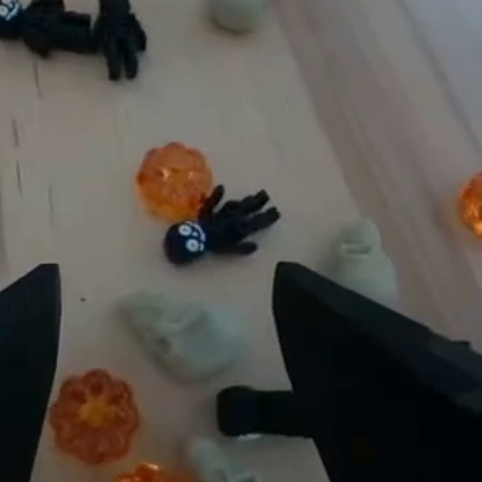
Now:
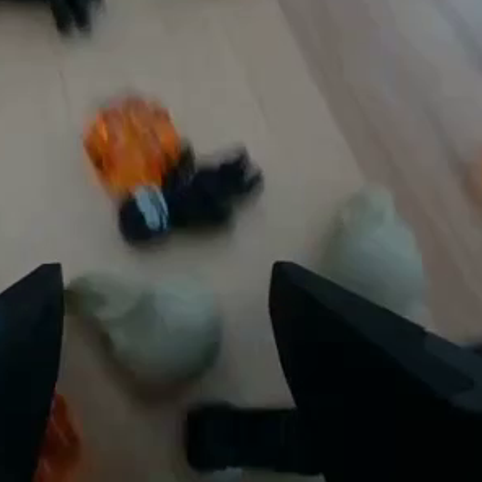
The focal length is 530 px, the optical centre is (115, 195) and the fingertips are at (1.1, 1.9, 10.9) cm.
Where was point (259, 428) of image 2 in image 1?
[269, 402]
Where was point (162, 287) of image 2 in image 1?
[198, 302]
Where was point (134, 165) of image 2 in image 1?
[176, 199]
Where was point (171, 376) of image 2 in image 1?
[207, 370]
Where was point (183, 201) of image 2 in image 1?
[215, 230]
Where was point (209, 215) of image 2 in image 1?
[235, 243]
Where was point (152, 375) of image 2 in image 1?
[192, 369]
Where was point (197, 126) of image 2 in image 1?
[228, 167]
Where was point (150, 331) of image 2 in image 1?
[188, 336]
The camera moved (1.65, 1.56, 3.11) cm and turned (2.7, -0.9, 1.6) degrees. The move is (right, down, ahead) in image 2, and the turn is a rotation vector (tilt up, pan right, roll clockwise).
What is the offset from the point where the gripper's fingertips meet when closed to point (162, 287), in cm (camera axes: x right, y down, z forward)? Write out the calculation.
In image 1: (198, 302)
Lens distortion: small
Without the rotation = (198, 302) rotated by (-2.7, 0.9, -1.6) degrees = (211, 326)
Shift in x = 211 - 162 = 49 px
Pixels from centre = 211 - 115 = 96 px
Depth = (focal length · move right - pixels from centre · move ahead) / shift = (530 · 1.65 - 96 · 3.11) / 49 = (874.5 - 298.56) / 49 = 575.94 / 49 = 11.8 cm
Right of the camera = (x - centre x) · depth / focal length = (162 - 115) · 11.8 / 530 = 1.0 cm
Down from the camera = (y - centre y) · depth / focal length = (287 - 195) · 11.8 / 530 = 2.0 cm
Offset = (right, down, depth) - fingertips = (1.0, 2.0, 11.8) - (1.1, 1.9, 10.9) = (-0.1, 0.1, 0.9) cm
Between the fingers? maybe
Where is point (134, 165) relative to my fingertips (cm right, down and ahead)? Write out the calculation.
In image 1: (176, 199)
Lens distortion: small
Without the rotation = (176, 199) rotated by (-2.7, 0.9, -1.6) degrees = (185, 222)
Shift in y = 222 - 165 = 57 px
Pixels from centre = 222 - 195 = 27 px
Depth = (focal length · move down - pixels from centre · move ahead) / shift = (530 · 1.56 - 27 · 3.11) / 57 = (826.8 - 83.97) / 57 = 742.83 / 57 = 13.0 cm
Right of the camera = (x - centre x) · depth / focal length = (134 - 115) · 13.0 / 530 = 0.5 cm
Down from the camera = (y - centre y) · depth / focal length = (165 - 195) · 13.0 / 530 = -0.7 cm
Offset = (right, down, depth) - fingertips = (0.5, -0.7, 13.0) - (1.1, 1.9, 10.9) = (-0.6, -2.6, 2.1) cm
Between the fingers? no
